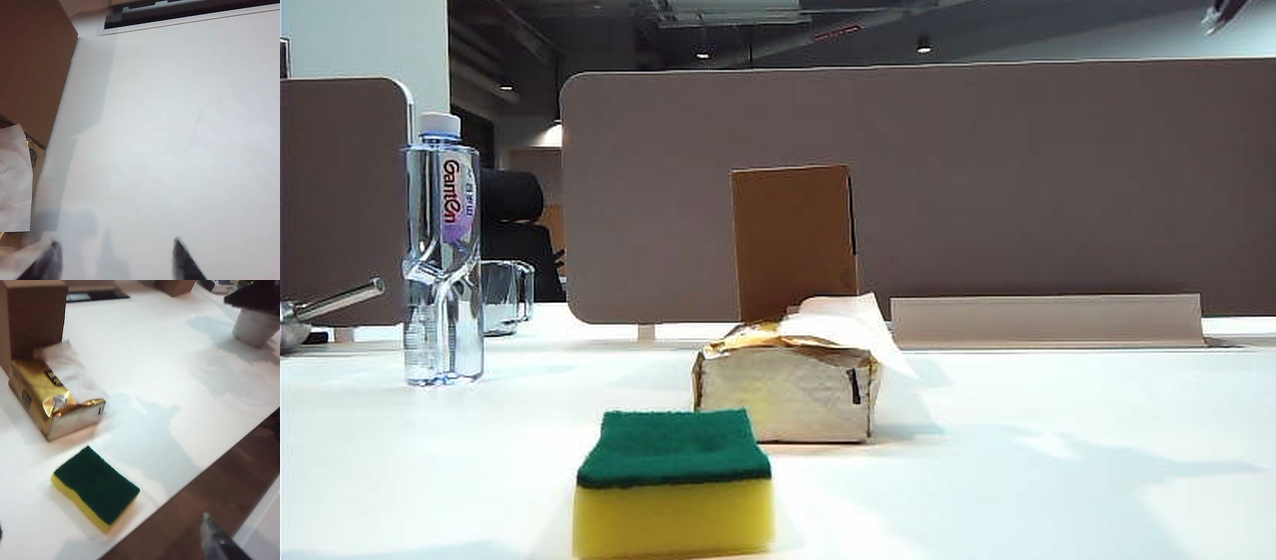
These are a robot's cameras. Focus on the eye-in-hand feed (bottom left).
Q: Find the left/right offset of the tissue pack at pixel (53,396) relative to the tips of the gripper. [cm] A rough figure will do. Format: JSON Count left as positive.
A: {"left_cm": 10}
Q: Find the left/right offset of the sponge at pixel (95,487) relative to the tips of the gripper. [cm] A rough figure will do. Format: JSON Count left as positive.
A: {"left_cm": 3}
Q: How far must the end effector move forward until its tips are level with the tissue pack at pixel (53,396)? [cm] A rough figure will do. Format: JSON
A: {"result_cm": 29}
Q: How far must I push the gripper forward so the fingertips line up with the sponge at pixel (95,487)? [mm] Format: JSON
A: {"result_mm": 199}
